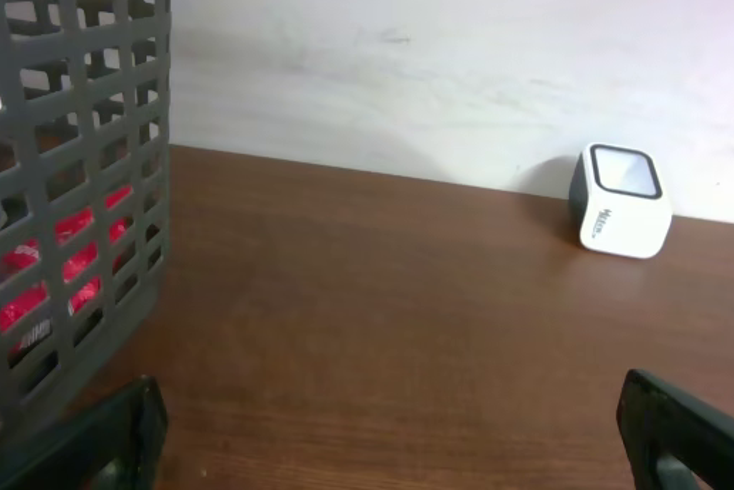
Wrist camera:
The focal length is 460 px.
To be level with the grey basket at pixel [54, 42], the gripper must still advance 13.0cm.
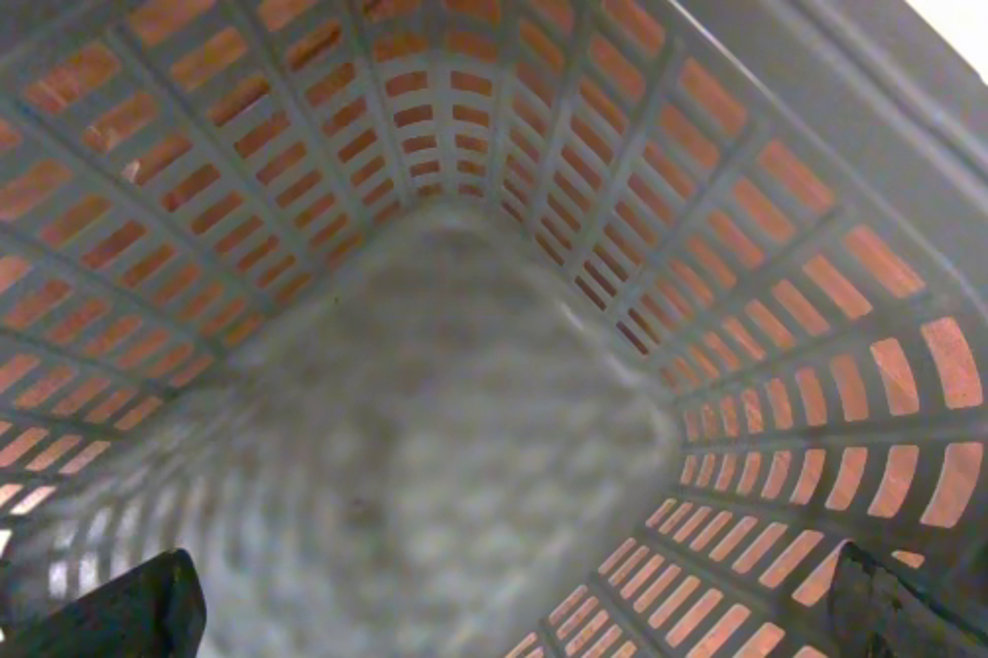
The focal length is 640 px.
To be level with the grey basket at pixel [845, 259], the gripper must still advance 11.6cm.
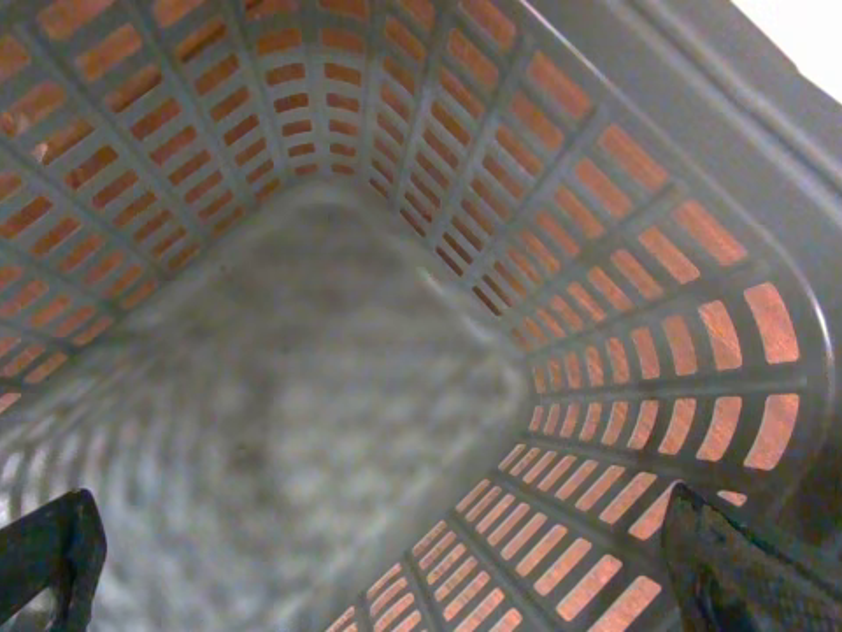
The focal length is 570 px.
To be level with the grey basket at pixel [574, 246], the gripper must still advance 16.9cm.
